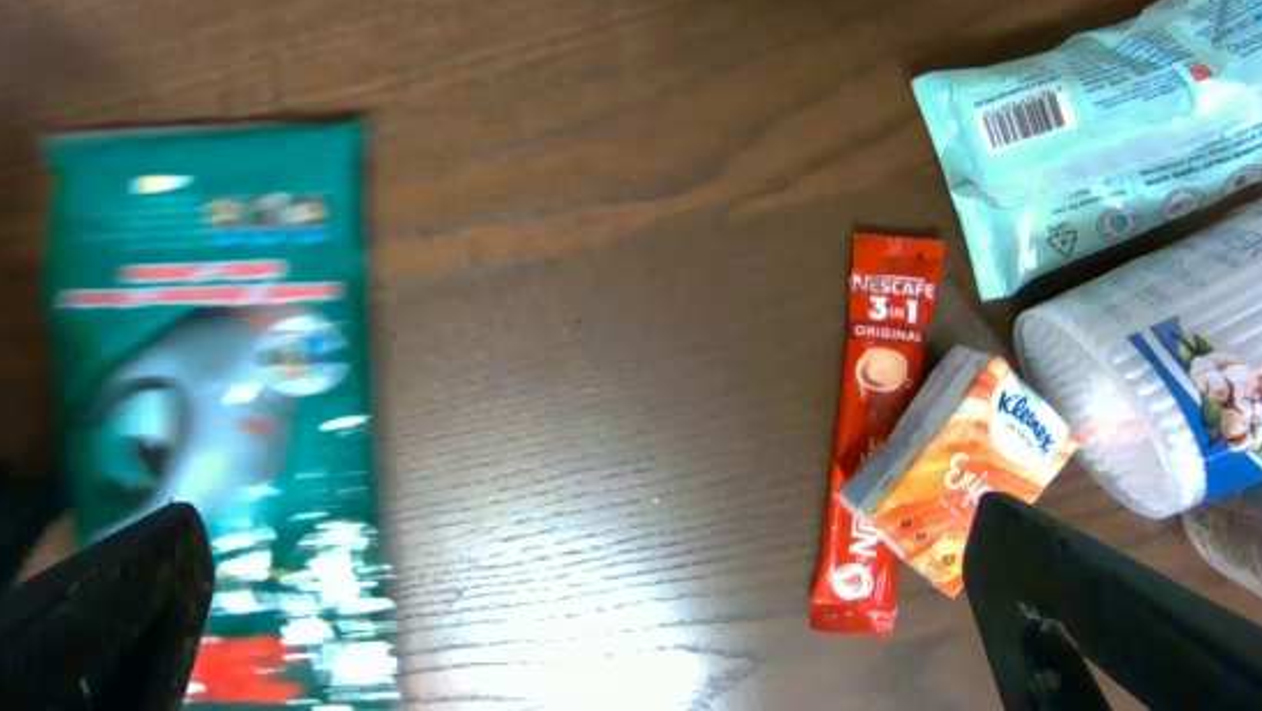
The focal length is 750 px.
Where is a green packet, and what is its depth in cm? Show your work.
Location: (204, 227)
Endpoints: (62, 431), (369, 411)
Apparent span = √((369 − 62)² + (431 − 411)²) = 308 px
Physical span ≈ 13.3 cm
Distance = focal length × physical span / apparent span = 750 × 13.3 / 308 = 32.4 cm
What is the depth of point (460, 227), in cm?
30.6
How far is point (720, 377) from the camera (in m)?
0.300
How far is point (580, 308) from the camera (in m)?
0.303
